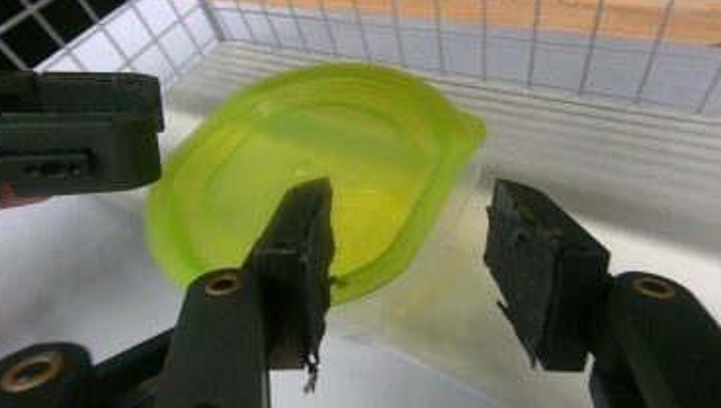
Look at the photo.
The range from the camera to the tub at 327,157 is 15.8 centimetres.
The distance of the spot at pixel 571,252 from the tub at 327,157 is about 10.2 centimetres.
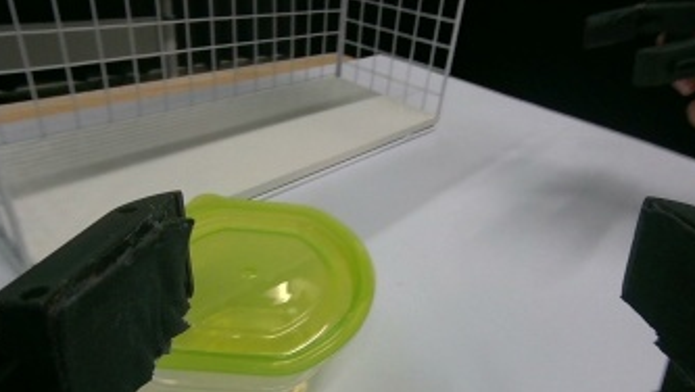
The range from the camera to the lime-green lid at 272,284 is 18.4 centimetres.
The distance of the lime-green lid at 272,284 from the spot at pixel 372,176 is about 22.6 centimetres.
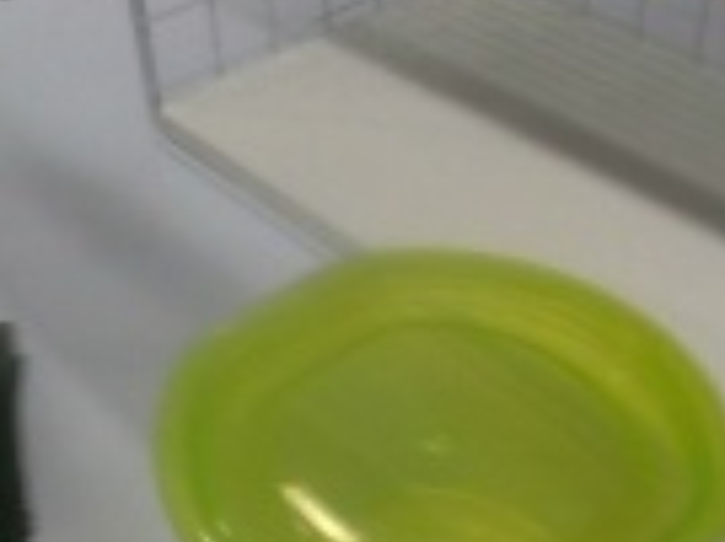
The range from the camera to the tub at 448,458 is 21.9 centimetres.
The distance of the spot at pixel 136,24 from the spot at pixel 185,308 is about 10.5 centimetres.
